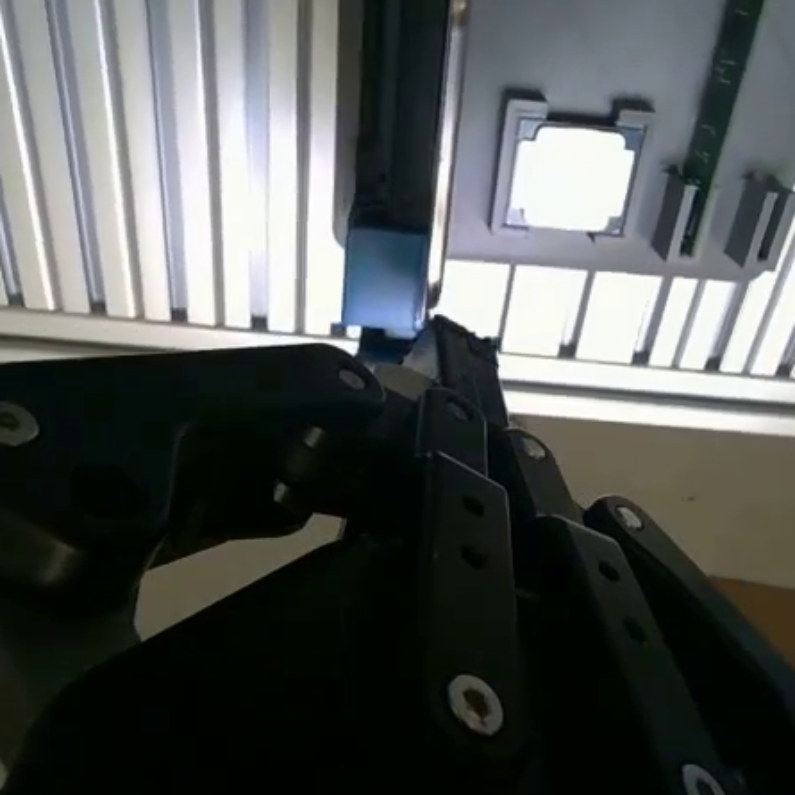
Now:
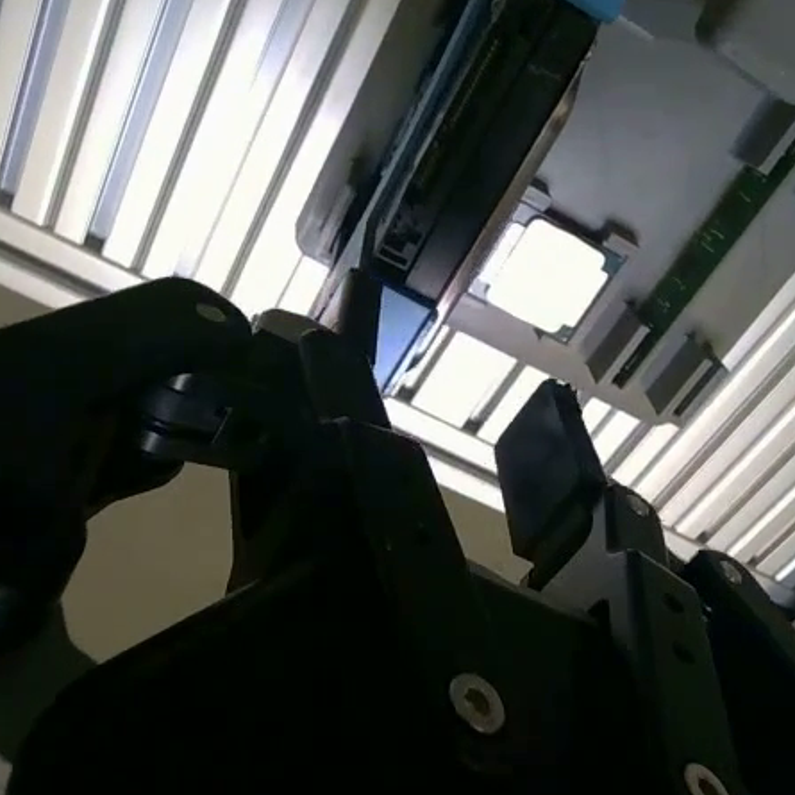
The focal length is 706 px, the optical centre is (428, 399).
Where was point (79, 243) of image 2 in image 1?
[168, 320]
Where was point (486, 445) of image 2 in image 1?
[587, 365]
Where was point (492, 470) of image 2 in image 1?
[599, 388]
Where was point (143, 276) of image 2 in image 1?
[228, 327]
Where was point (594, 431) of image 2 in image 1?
[689, 311]
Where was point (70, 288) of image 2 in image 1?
hidden
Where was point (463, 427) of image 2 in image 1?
[559, 355]
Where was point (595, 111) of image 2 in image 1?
[556, 1]
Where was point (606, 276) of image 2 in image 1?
[633, 153]
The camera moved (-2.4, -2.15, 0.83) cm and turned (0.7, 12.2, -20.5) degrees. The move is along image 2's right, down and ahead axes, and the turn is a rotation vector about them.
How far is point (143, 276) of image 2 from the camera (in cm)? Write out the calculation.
In image 1: (228, 327)
Lens distortion: small
Without the rotation = (228, 327) rotated by (-0.7, -12.2, 20.5) degrees = (98, 231)
Disparity in x = 98 - 143 = -45 px
Pixels from centre = 98 - 428 = -330 px
Depth = (focal length · move right - pixels from centre · move ahead) / disparity = (706 · (-2.4) - (-330) · 0.83) / (-45) = (-1694.4 - (-273.9)) / (-45) = -1420.5 / (-45) = 31.6 cm
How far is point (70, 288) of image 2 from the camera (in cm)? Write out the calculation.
In image 1: hidden, so can't triangulate
Estimated depth ≈ 32.6 cm
